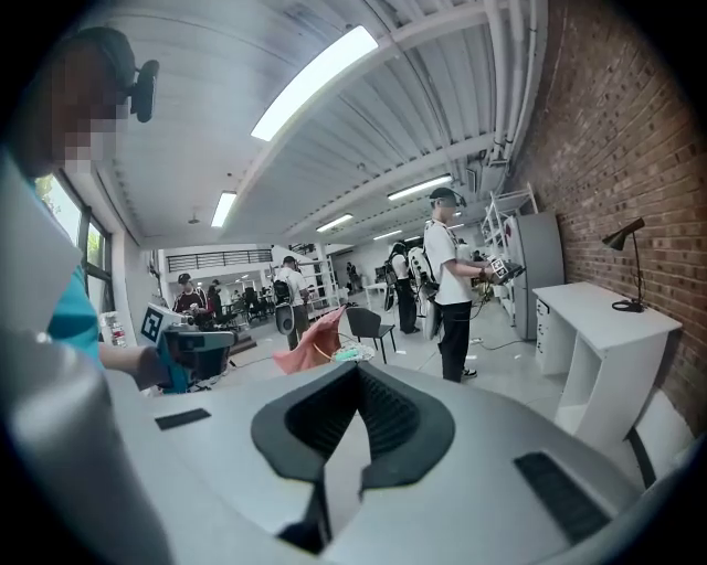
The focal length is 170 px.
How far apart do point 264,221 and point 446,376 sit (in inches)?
177.47

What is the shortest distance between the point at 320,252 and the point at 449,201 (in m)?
3.994

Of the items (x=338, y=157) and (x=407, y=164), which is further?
(x=407, y=164)

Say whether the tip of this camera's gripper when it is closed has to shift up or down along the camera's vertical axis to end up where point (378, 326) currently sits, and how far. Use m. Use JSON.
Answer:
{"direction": "down", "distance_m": 0.426}

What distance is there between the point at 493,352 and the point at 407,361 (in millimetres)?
1053

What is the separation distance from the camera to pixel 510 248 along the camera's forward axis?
170.4 cm

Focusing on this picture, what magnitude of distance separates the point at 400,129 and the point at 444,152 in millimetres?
913

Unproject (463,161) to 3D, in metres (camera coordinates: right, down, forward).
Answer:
(1.947, -2.264, 2.390)

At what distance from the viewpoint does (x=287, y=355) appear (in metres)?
1.349

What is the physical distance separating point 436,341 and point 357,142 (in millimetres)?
2992

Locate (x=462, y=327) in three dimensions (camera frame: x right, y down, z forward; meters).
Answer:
(0.768, 0.322, 1.101)

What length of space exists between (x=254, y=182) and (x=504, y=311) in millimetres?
4581

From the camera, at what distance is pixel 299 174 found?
90.22 inches

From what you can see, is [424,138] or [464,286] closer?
[464,286]

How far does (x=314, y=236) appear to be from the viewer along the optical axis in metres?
4.635

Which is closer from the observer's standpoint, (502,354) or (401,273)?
(502,354)

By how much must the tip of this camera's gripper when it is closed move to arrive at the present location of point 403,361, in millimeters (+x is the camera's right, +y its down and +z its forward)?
(583, 933, 1863)

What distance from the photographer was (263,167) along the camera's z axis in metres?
1.609

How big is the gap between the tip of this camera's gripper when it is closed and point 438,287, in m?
1.248

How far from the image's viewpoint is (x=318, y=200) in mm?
3308

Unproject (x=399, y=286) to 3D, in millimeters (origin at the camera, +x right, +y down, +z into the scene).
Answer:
(674, 45, 2693)

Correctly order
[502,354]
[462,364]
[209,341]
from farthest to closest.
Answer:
[502,354]
[462,364]
[209,341]

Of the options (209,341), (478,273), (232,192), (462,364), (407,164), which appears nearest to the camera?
(209,341)

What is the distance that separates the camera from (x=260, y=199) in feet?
8.675

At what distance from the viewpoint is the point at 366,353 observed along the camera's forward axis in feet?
4.638

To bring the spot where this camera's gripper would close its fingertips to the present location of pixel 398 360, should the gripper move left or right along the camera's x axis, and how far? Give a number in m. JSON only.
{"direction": "right", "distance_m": 0.524}

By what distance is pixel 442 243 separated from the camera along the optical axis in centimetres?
106.6
